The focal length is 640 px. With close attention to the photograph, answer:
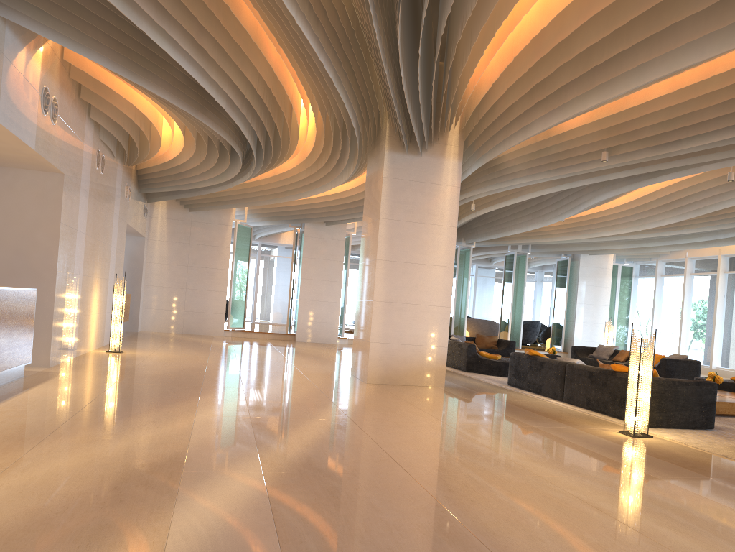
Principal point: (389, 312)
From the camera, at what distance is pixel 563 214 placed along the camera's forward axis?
14.5 m

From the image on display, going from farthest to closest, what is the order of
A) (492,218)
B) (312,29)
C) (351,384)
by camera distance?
1. (492,218)
2. (351,384)
3. (312,29)

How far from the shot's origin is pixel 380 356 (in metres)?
9.66

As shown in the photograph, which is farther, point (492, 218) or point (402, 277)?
point (492, 218)

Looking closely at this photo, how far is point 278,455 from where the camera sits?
15.3 ft

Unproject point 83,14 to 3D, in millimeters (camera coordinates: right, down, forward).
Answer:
(-3024, -2949, 6292)

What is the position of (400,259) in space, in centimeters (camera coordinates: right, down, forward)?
(16, -81, 970)

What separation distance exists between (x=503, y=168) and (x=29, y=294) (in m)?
7.58

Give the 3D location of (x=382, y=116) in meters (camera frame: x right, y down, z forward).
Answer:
(-0.11, -3.01, 9.79)

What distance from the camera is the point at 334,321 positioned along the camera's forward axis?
19162 millimetres

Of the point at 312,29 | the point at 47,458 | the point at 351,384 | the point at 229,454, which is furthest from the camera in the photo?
the point at 351,384

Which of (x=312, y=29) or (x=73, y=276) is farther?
(x=73, y=276)

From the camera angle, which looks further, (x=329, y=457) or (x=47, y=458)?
(x=329, y=457)

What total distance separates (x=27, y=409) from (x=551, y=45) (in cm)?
598

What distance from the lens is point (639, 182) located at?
10695 mm

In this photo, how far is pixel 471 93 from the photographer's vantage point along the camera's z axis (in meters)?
8.89

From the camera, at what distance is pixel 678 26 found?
551cm

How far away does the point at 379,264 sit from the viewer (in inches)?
379

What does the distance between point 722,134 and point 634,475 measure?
4.90 meters

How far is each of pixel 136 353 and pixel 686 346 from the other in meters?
16.2

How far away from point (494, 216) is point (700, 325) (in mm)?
7427

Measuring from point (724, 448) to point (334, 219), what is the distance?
509 inches

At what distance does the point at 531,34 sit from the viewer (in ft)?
20.8
